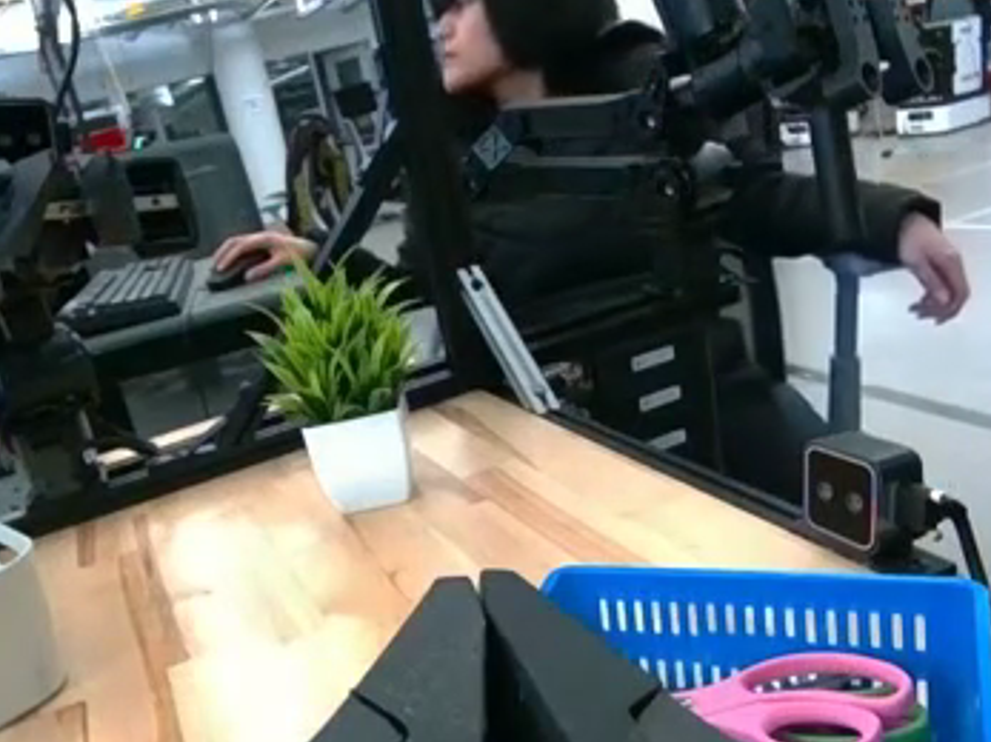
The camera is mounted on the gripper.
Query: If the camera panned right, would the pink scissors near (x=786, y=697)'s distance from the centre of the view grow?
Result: No.
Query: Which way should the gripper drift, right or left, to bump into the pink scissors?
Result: Right.
